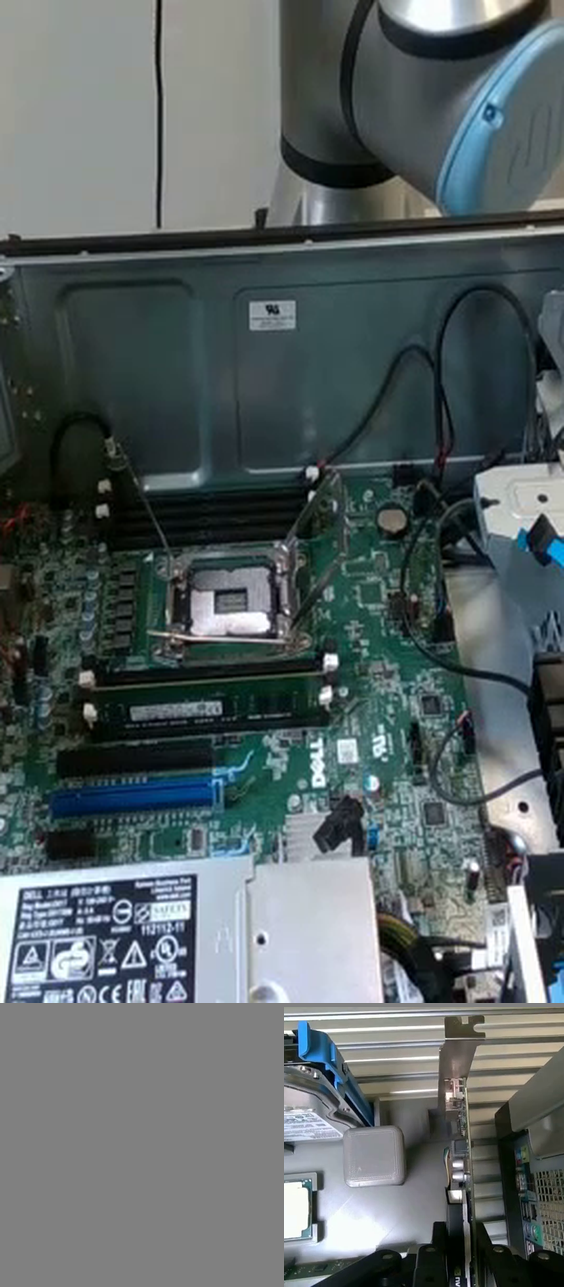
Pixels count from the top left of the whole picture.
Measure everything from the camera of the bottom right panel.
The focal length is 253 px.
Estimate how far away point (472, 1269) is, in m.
0.119
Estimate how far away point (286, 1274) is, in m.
0.215
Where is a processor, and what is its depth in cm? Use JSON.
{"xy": [285, 1210], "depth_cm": 23.1}
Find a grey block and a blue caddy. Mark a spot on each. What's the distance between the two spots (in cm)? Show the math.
Grey block: pixel (373, 1156), depth ≈ 12.2 cm
Blue caddy: pixel (316, 1046), depth ≈ 11.6 cm
Offset across the image ≈ 5.7 cm
Depth offset = 12.2 - 11.6 = 0.6 cm
Straight-line distance = √(offset across the image² + depth offset²) = √(5.7² + 0.6²) = 5.7 cm
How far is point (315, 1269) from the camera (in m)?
0.220
